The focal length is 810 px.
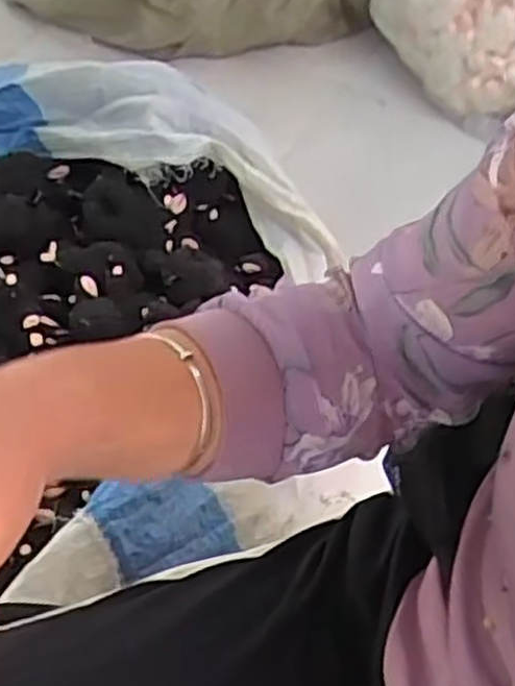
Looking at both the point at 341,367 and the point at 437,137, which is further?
the point at 437,137

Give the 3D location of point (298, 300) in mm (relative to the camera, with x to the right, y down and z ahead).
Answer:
(21, -20, 413)

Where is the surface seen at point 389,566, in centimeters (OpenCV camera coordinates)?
(8.3, 14.1, 49.4)

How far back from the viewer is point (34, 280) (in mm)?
1056

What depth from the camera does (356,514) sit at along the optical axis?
556mm

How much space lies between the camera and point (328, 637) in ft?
1.546

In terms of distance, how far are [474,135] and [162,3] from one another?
1.928 ft

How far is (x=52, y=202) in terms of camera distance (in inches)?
45.40

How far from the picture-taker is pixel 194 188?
111.6 centimetres

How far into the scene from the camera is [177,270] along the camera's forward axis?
1.057 metres

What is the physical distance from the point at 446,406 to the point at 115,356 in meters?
0.182

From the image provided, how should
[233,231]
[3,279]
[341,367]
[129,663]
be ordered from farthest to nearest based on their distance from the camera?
[233,231]
[3,279]
[129,663]
[341,367]

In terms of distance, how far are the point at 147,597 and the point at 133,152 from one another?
0.703m

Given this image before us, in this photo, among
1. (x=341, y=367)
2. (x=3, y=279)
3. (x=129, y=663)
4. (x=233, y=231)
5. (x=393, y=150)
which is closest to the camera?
(x=341, y=367)

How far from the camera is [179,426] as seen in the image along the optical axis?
0.342 m

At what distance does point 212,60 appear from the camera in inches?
60.05

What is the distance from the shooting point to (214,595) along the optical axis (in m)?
0.490

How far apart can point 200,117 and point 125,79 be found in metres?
0.109

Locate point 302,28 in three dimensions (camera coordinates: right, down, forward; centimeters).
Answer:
(8.5, -55.8, 154.0)

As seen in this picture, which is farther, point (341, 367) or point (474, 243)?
point (341, 367)

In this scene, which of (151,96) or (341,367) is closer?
(341,367)

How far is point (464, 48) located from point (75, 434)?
121.7cm

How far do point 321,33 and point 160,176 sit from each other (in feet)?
2.040
